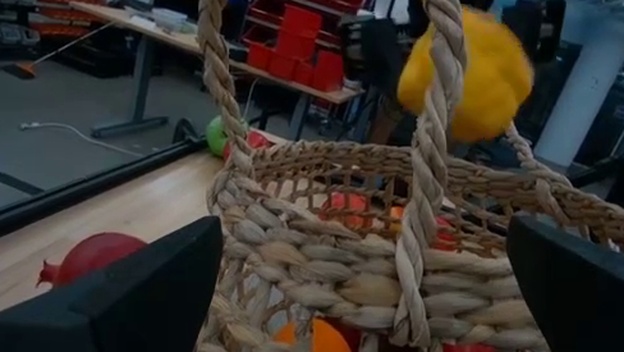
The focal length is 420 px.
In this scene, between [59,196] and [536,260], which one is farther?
[59,196]

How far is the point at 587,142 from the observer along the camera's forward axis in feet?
16.382

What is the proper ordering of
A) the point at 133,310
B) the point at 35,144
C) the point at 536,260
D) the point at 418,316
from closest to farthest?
1. the point at 133,310
2. the point at 536,260
3. the point at 418,316
4. the point at 35,144

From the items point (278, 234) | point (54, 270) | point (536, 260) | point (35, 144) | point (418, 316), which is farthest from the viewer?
point (35, 144)

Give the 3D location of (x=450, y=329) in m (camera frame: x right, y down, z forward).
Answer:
(0.043, 0.048, 0.127)

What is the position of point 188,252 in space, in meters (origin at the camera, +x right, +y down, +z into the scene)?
(-0.025, 0.016, 0.088)

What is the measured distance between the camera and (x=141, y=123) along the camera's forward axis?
3229 millimetres

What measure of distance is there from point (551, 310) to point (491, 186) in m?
0.268

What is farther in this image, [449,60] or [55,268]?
[55,268]

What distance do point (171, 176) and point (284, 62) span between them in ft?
5.726

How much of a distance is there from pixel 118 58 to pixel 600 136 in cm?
563.3

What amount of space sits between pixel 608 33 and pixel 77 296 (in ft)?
20.167

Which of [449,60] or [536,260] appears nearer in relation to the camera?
[536,260]

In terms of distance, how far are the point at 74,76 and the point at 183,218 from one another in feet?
13.848

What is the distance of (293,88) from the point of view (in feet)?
7.553

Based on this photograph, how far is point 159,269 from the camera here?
7.7 cm

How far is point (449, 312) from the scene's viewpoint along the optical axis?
0.129 m

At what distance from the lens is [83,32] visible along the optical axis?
4.498 m

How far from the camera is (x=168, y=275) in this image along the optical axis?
0.262 feet

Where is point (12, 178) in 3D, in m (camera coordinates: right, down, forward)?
(-1.508, 0.012, 2.148)

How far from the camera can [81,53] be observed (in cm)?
418.1

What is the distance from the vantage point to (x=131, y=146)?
2.934 meters

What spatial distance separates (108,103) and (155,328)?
13.040ft
